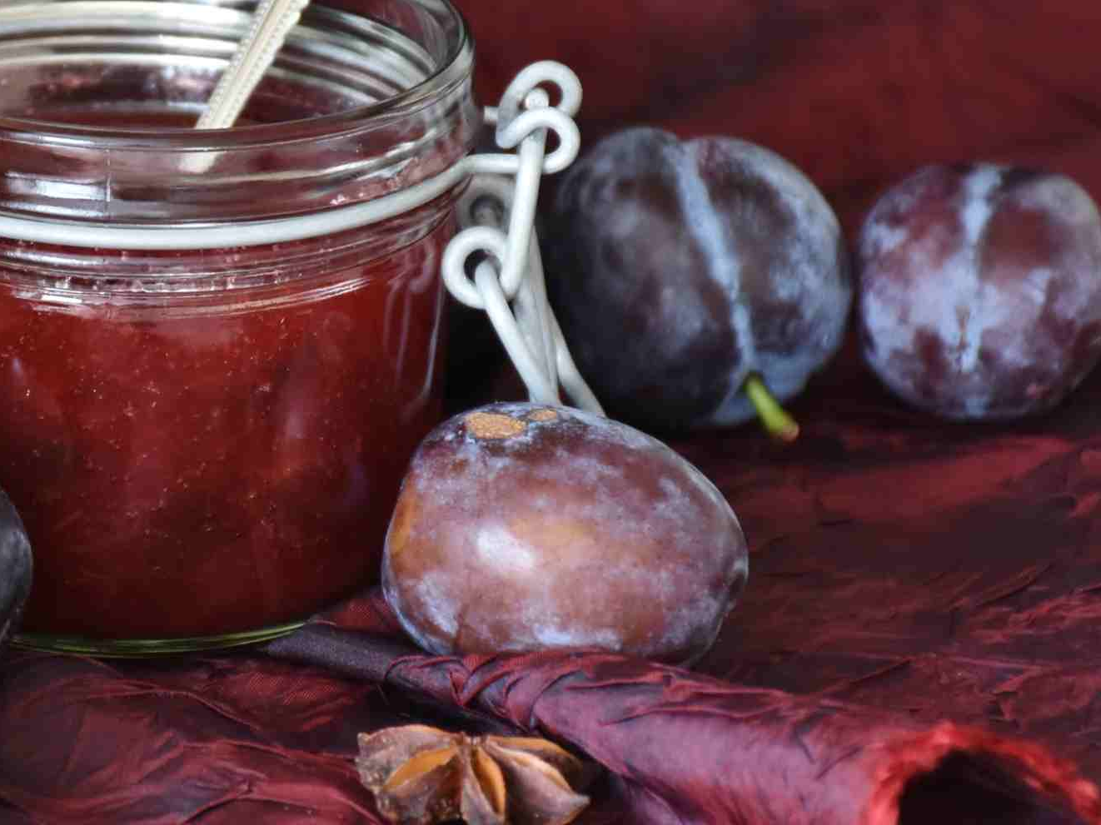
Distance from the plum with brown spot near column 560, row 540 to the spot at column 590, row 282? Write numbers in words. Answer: eight centimetres
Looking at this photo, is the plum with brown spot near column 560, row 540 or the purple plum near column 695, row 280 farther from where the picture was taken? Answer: the purple plum
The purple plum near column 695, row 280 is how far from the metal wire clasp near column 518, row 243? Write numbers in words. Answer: five centimetres
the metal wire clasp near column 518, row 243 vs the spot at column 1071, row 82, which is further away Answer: the spot at column 1071, row 82
